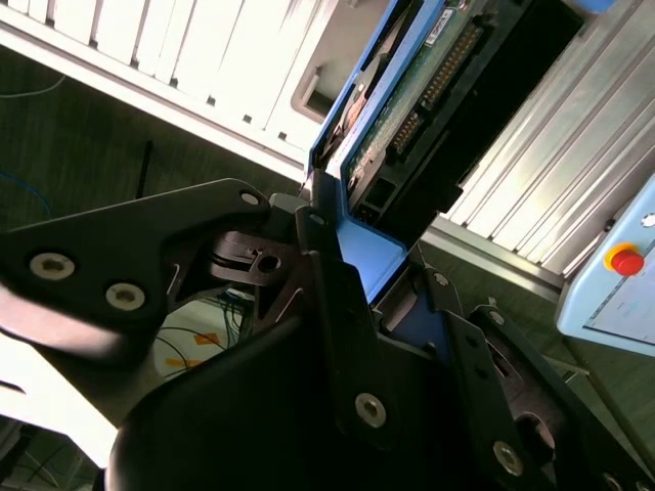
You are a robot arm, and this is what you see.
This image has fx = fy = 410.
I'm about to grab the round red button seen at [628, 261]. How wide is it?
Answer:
roughly 0.027 m
